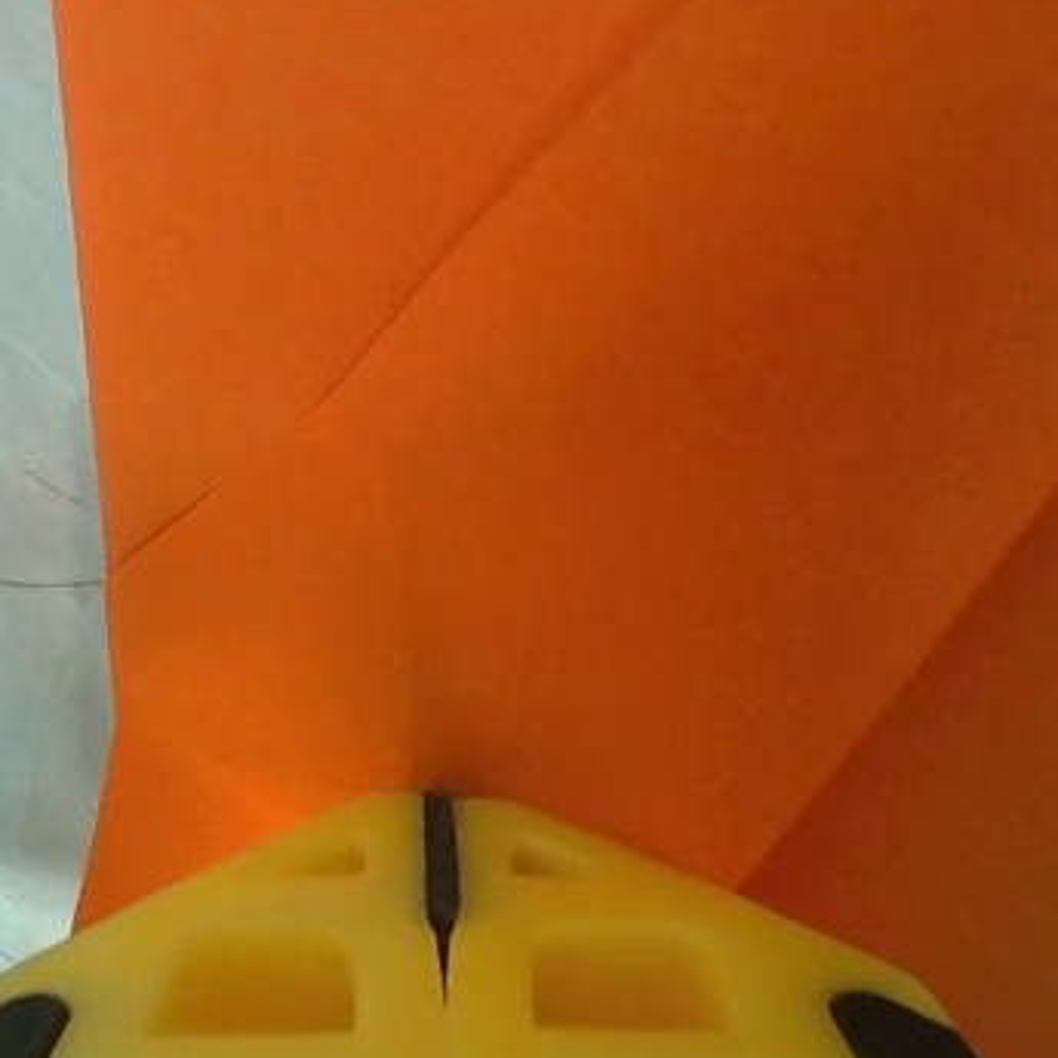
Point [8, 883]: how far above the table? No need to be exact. ~0.00 metres
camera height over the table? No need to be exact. ~0.06 metres
